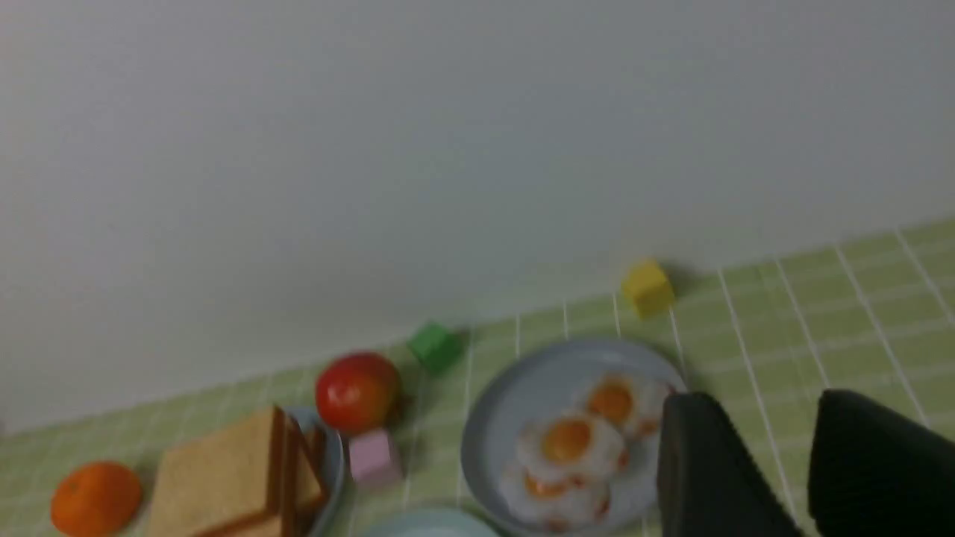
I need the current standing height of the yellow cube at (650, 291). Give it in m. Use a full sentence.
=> The yellow cube at (650, 291) stands 0.023 m high.
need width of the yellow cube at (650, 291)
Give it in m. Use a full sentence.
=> The real-world width of the yellow cube at (650, 291) is close to 0.031 m.
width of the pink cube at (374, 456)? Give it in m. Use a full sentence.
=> From the image, the width of the pink cube at (374, 456) is estimated at 0.035 m.
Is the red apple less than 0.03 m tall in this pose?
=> no
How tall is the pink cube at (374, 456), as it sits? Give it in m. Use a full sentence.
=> As it sits, the pink cube at (374, 456) is 0.029 m tall.
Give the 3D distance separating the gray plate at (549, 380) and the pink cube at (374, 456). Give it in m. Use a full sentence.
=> Measured in 3D, the distance from the gray plate at (549, 380) to the pink cube at (374, 456) is 0.138 m.
